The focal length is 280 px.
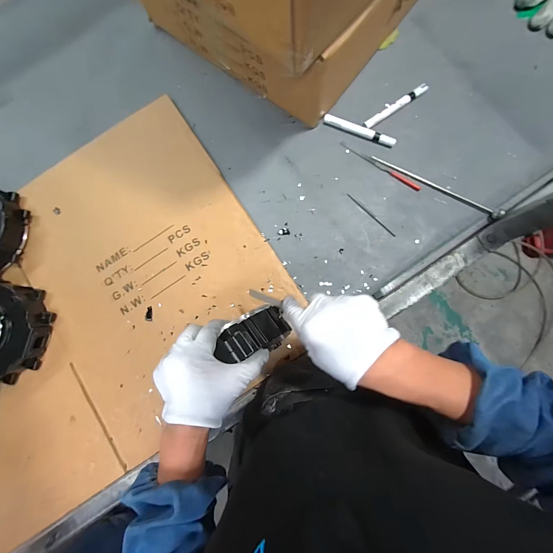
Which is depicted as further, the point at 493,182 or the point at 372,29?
the point at 493,182

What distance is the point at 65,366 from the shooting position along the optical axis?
1.743 ft

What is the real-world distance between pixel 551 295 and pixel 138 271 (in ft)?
5.22

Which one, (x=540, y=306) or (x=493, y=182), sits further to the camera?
(x=540, y=306)

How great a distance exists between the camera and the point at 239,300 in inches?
20.56

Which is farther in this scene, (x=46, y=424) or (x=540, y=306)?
(x=540, y=306)

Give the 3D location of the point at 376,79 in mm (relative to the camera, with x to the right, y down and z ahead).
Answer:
(200, -395, 564)

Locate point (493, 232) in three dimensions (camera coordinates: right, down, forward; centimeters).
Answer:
(39.6, -8.0, 51.3)

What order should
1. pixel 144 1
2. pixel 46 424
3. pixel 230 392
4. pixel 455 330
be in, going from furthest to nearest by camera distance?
pixel 455 330, pixel 144 1, pixel 46 424, pixel 230 392

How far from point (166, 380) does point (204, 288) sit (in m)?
0.25

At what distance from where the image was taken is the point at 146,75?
0.63 meters

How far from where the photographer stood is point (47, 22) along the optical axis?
661 mm

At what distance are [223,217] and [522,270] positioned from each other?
1410 millimetres

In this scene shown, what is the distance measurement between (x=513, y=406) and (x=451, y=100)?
0.57 meters

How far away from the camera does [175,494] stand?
254 mm

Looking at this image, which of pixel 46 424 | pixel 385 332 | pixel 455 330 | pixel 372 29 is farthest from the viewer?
pixel 455 330

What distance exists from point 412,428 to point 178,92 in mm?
722

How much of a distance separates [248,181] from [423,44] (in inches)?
17.65

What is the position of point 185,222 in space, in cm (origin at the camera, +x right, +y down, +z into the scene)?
(-17.6, -10.5, 54.7)

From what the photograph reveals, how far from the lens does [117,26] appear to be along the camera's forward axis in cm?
63.7

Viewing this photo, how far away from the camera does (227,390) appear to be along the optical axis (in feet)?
0.98

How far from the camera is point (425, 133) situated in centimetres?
54.8

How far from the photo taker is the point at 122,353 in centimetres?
52.3
